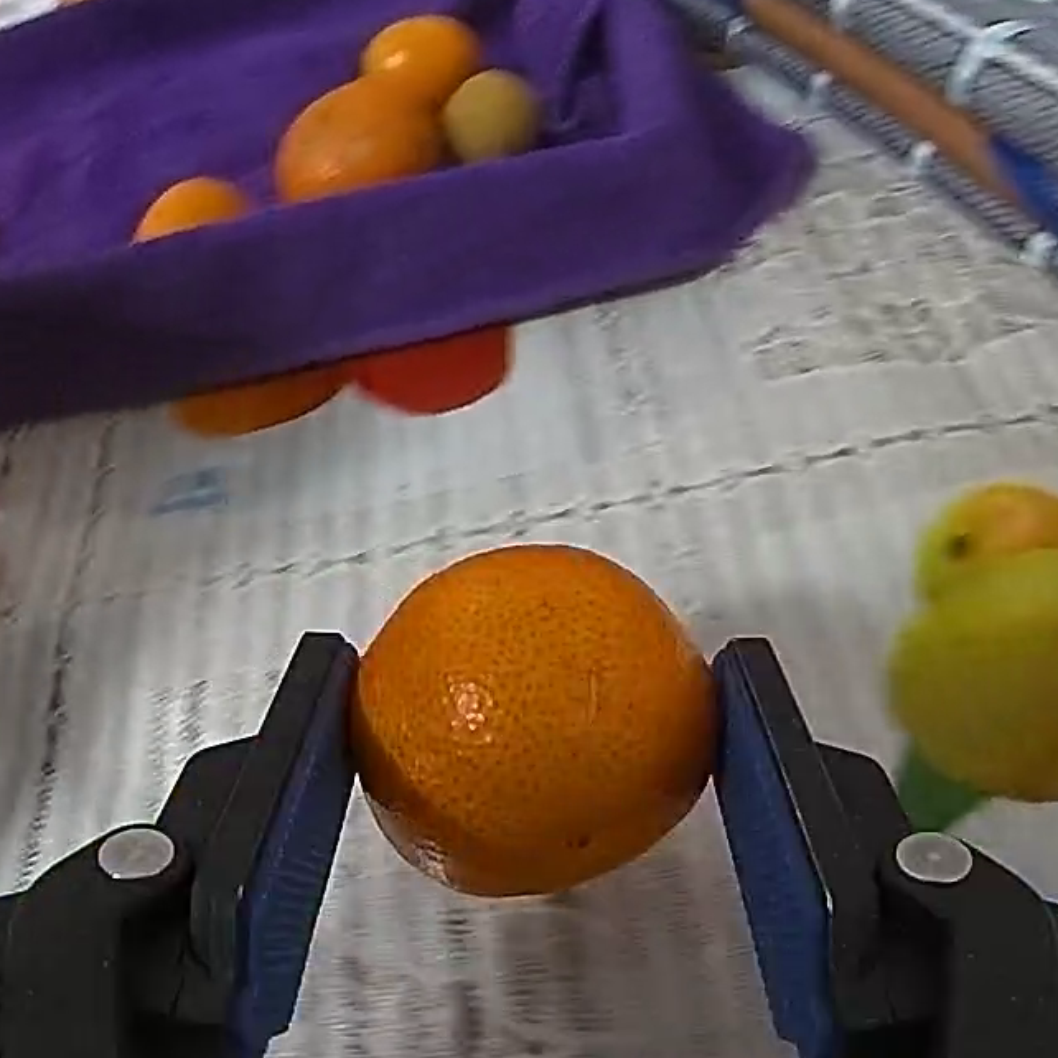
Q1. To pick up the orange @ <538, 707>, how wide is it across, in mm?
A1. Approx. 39 mm.

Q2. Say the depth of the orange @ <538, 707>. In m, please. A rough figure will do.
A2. Approx. 0.10 m.

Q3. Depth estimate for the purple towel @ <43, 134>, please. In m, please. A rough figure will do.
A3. Approx. 0.35 m.

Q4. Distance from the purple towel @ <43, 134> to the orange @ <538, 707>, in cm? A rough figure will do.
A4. Approx. 34 cm.

